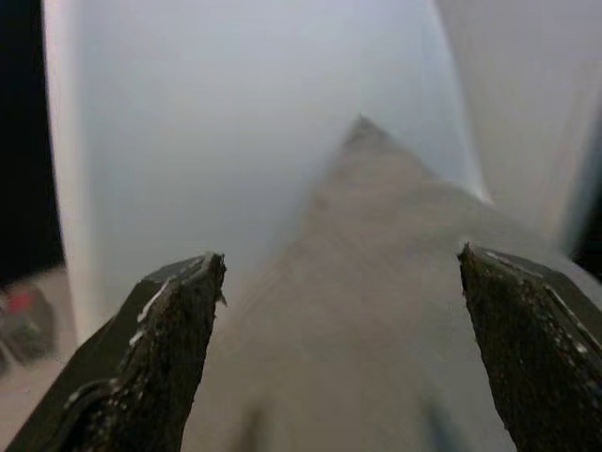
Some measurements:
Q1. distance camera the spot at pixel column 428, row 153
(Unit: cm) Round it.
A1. About 35 centimetres.

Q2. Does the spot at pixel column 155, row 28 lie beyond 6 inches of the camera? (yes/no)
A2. yes

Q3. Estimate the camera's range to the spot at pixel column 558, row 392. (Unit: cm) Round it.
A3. The depth is 7 centimetres.

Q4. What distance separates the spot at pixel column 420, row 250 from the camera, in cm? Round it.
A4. About 23 centimetres.

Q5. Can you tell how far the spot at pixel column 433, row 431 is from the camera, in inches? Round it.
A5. Close to 6 inches.

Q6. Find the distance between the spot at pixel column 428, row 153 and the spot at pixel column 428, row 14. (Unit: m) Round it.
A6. Straight line: 0.12 metres.

